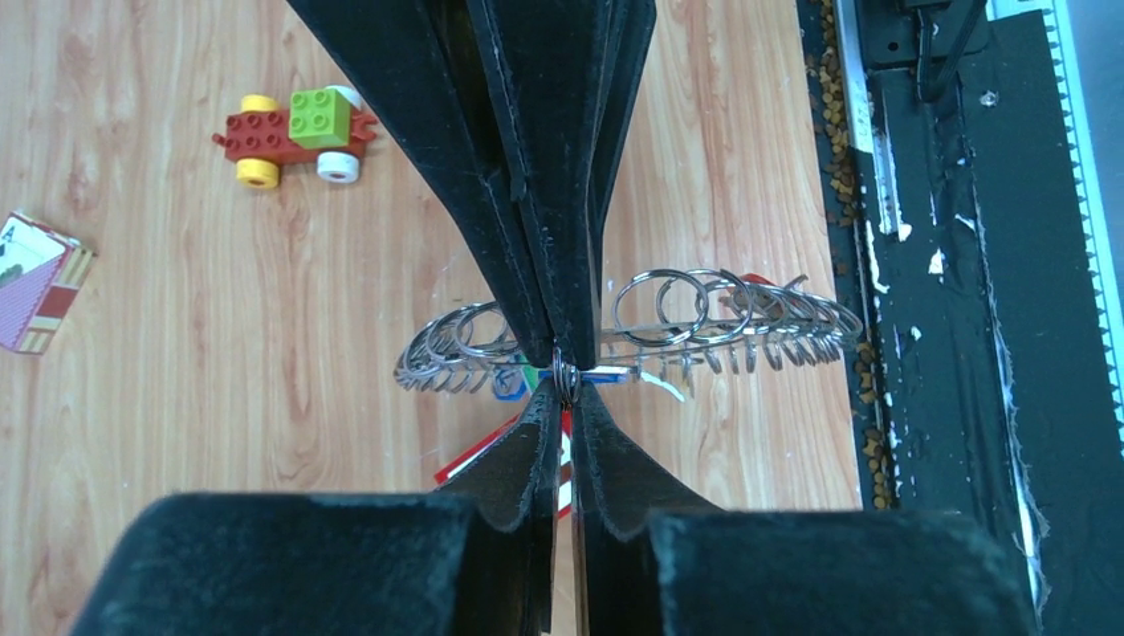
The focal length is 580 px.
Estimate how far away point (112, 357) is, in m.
0.428
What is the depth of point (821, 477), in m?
0.340
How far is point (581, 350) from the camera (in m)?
0.114
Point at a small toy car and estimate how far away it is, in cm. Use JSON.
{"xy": [317, 131], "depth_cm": 37.0}
